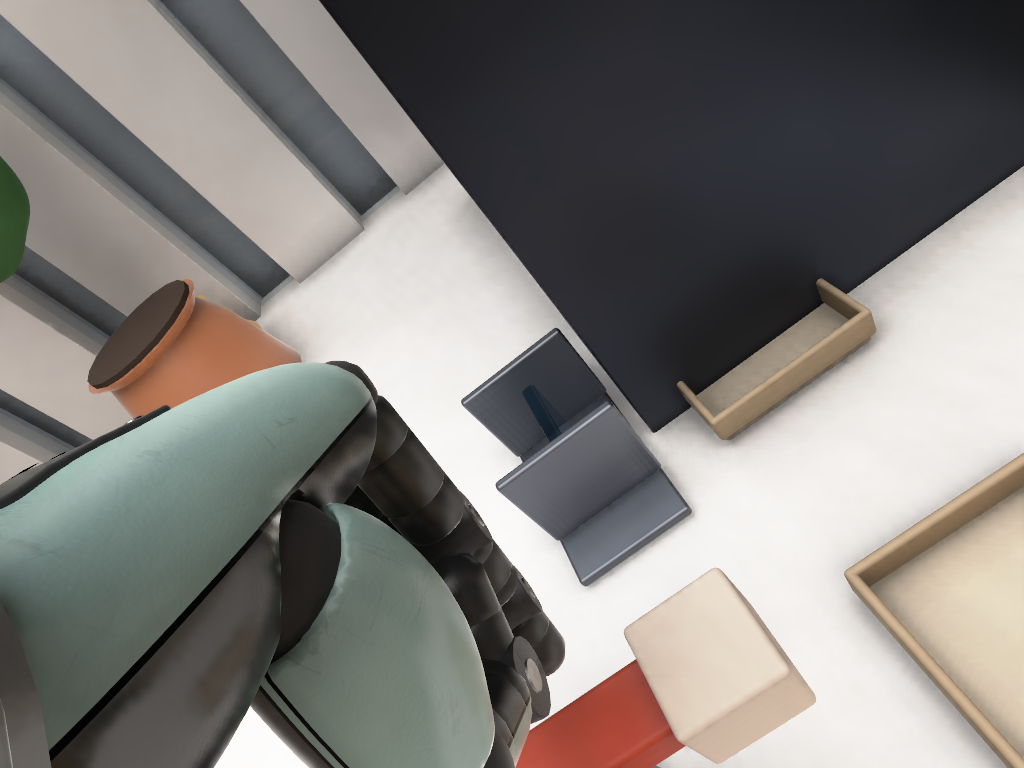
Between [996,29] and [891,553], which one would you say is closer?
[891,553]

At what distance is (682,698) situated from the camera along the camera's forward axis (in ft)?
0.553

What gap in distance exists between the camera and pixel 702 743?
0.168 metres

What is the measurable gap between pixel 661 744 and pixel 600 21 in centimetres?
23.0

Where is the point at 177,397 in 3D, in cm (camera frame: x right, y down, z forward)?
(-28.8, 1.2, 56.0)

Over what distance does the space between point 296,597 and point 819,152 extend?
0.953ft

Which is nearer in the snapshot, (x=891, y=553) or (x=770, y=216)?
(x=891, y=553)

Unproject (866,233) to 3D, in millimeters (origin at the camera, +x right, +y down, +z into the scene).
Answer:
(175, -74, 321)

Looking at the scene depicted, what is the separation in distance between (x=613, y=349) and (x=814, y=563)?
127 mm

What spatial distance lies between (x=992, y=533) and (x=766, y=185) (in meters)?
0.163

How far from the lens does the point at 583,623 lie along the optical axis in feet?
1.031

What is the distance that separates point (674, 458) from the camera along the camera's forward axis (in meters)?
0.341

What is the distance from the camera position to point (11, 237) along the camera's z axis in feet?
1.609

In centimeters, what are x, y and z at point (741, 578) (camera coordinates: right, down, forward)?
(10.1, 8.5, 28.5)

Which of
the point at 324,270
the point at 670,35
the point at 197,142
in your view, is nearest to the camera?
the point at 670,35

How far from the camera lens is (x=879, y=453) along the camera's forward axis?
0.931 feet

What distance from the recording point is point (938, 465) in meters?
0.268

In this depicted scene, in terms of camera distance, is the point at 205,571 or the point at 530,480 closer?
the point at 205,571

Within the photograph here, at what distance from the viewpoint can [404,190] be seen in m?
0.751

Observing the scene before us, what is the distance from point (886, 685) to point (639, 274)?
18.5 cm

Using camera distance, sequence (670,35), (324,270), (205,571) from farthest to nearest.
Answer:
(324,270) → (670,35) → (205,571)

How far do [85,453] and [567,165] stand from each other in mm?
210

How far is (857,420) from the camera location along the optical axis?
298 millimetres
